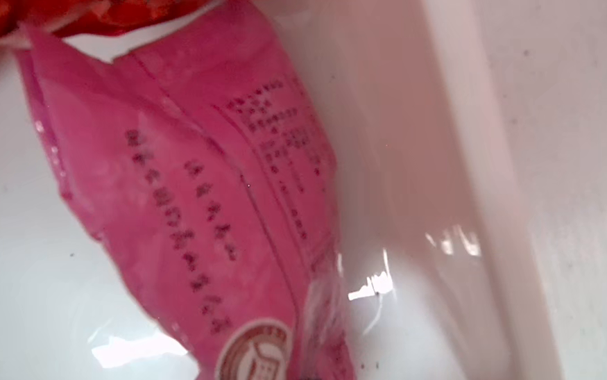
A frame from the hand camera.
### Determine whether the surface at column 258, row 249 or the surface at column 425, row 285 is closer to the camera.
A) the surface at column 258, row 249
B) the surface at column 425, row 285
A

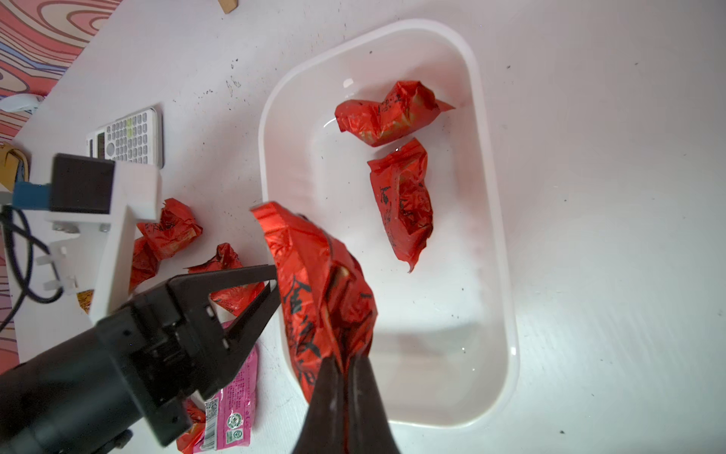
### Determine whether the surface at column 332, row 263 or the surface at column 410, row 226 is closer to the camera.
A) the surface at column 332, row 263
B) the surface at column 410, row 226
A

